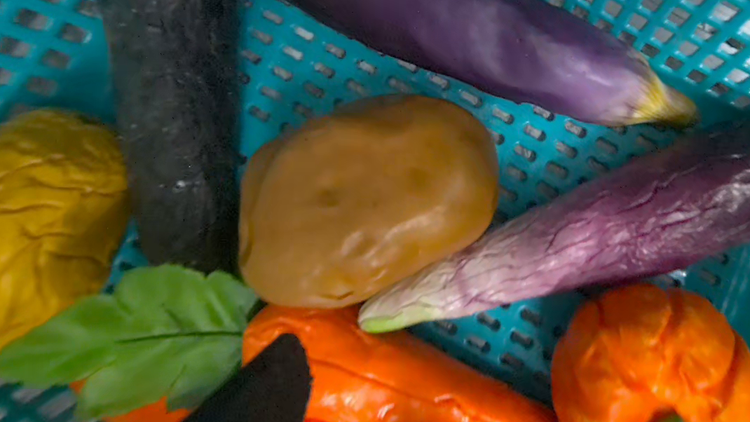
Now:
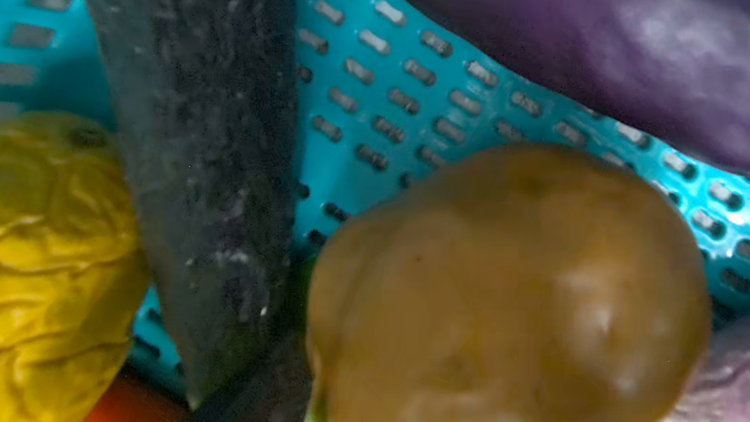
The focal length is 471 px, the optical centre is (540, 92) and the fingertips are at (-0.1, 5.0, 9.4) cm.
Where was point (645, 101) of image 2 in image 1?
[448, 54]
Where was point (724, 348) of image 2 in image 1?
[525, 216]
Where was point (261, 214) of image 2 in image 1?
[211, 157]
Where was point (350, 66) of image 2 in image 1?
[276, 71]
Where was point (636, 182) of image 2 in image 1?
[447, 103]
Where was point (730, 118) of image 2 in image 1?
[499, 60]
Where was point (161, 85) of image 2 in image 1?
[149, 68]
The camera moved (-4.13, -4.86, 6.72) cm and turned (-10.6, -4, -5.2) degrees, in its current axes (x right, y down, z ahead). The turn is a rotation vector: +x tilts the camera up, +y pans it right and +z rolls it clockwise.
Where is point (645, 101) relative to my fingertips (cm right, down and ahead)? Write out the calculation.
Same point in image 1: (448, 54)
Lens distortion: small
Corrected for the turn = (448, 54) rotated by (10.6, 4, 5.2) degrees = (487, -42)
Parallax in x = 487 - 645 = -158 px
Pixels from centre = 487 - 540 = -53 px
Depth = (focal length * move right - pixels from centre * move ahead) / parallax = (471 * (-4.13) - (-53) * 6.72) / (-158) = (-1945.23 - (-356.16)) / (-158) = -1589.07 / (-158) = 10.1 cm
Right of the camera = (x - centre x) * depth / focal length = (645 - 540) * 10.1 / 471 = 2.3 cm
Down from the camera = (y - centre y) * depth / focal length = (101 - 92) * 10.1 / 471 = 0.2 cm
From the fingertips = (right, down, depth) - fingertips = (2.3, 0.2, 10.1) - (-0.1, 5.0, 9.4) = (2.4, -4.8, 0.7) cm
Is that point where the fingertips would close? no
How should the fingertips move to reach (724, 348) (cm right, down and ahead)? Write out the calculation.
Same point in image 1: (525, 216)
Lens distortion: small
Corrected for the turn = (525, 216) rotated by (10.6, 4, 5.2) degrees = (551, 126)
Parallax in y = 126 - 348 = -222 px
Pixels from centre = 126 - 92 = 34 px
Depth = (focal length * move down - pixels from centre * move ahead) / parallax = (471 * (-4.86) - 34 * 6.72) / (-222) = (-2289.06 - 228.48) / (-222) = -2517.54 / (-222) = 11.3 cm
Right of the camera ~ 4.5 cm
Down from the camera ~ 5.7 cm
From the fingertips = (right, down, depth) - fingertips = (4.5, 5.7, 11.3) - (-0.1, 5.0, 9.4) = (4.6, 0.7, 1.9) cm
Is that point where the fingertips would close? maybe
